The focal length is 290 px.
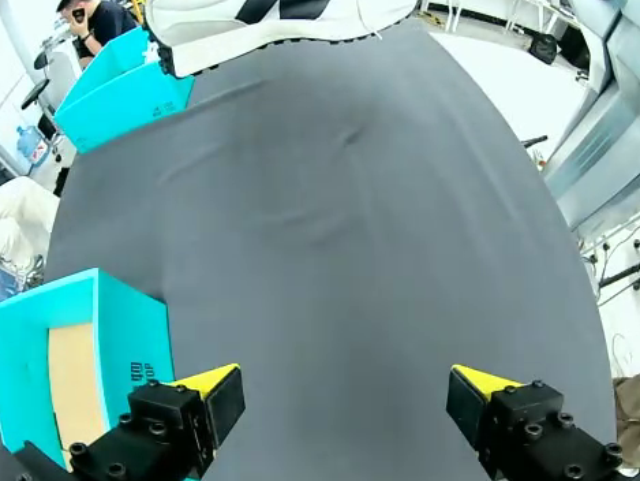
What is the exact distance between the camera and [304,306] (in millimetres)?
336

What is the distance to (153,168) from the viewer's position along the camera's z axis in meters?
0.442

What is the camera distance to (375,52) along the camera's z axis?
0.585m

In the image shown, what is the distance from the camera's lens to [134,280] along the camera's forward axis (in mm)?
355

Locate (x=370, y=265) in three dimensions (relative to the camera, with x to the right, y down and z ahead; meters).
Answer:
(0.063, 0.031, 0.355)

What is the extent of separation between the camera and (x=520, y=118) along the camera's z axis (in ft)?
5.158

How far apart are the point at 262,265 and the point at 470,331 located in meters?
0.276

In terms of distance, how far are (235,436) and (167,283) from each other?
0.216m

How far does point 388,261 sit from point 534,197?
0.306m

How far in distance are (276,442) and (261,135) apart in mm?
447

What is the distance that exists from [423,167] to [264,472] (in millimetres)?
477

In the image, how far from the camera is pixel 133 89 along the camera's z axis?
0.414 m

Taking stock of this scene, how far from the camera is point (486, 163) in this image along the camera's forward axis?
427 mm

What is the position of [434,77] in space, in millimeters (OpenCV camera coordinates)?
(247, -376, 540)

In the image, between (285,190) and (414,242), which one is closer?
(414,242)

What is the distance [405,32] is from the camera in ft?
2.151

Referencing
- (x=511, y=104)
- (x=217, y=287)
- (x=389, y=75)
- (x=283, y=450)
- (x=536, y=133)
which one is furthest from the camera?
(x=511, y=104)

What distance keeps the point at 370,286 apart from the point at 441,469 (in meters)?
0.252

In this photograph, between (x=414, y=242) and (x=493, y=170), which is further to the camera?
(x=493, y=170)

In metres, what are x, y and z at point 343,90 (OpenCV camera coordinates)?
(0.039, -0.293, 0.509)

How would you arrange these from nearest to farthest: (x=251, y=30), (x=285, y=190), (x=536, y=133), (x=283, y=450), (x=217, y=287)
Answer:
(x=251, y=30) → (x=283, y=450) → (x=217, y=287) → (x=285, y=190) → (x=536, y=133)

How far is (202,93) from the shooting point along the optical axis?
53.0 centimetres

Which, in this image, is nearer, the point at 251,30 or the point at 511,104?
the point at 251,30
